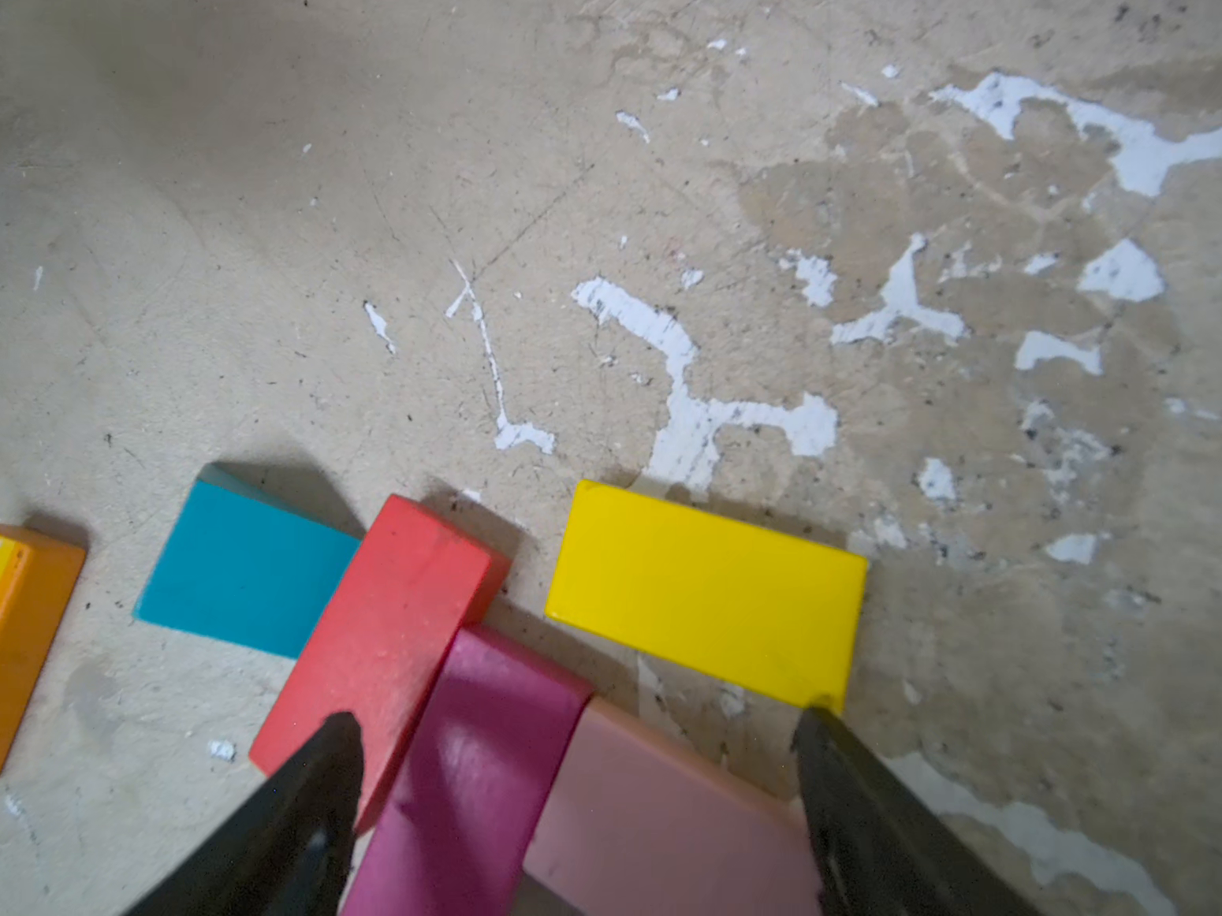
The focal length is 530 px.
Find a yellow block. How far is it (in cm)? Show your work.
Pixel: (735, 598)
Edges: (559, 555), (854, 638)
Span in the image = √((854 - 559)² + (638 - 555)²) = 306 px
Actual span ≈ 5.8 cm
Depth = focal length × actual span / span in the image = 530 × 5.8 / 306 = 10.0 cm
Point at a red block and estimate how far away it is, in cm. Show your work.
Pixel: (420, 582)
Edges: (315, 629), (429, 690)
Span in the image = √((429 - 315)² + (690 - 629)²) = 129 px
Actual span ≈ 2.9 cm
Depth = focal length × actual span / span in the image = 530 × 2.9 / 129 = 11.9 cm
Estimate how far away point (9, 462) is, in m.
0.17
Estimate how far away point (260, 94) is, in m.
0.18
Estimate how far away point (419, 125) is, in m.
0.17
